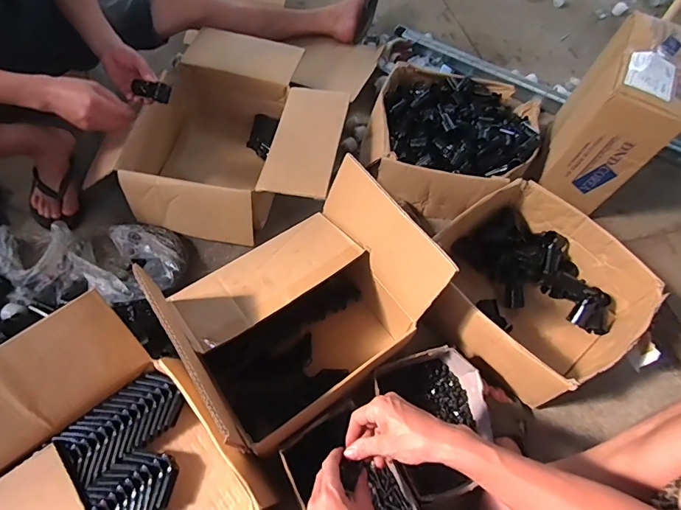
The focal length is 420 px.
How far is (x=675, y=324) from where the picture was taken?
850mm

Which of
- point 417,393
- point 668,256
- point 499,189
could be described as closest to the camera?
point 417,393

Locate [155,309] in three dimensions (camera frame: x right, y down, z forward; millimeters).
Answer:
(-231, 69, 530)

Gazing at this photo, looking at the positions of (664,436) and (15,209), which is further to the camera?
(15,209)

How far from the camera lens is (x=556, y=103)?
1087mm

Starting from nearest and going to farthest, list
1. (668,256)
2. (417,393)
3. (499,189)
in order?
(417,393)
(499,189)
(668,256)

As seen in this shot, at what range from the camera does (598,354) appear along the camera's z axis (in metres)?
0.758

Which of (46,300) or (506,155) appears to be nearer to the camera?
(46,300)

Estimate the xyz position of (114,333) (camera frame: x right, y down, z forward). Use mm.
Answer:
(-326, 113, 610)

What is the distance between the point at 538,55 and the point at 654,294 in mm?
816

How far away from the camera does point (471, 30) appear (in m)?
1.274

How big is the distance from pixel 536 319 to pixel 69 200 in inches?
38.69

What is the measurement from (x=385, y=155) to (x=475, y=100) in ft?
0.907

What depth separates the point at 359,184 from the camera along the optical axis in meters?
0.683

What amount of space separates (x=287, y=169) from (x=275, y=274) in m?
0.232

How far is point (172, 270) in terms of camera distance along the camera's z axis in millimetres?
816

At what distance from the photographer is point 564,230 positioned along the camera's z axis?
0.850 meters

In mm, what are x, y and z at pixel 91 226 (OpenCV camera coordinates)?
(-526, -60, 892)

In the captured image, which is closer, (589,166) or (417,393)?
(417,393)

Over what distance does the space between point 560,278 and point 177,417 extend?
2.394 ft

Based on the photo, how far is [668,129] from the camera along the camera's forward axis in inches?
28.32

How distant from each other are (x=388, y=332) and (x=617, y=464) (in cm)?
39.0

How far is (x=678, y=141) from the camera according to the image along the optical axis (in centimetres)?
104.4
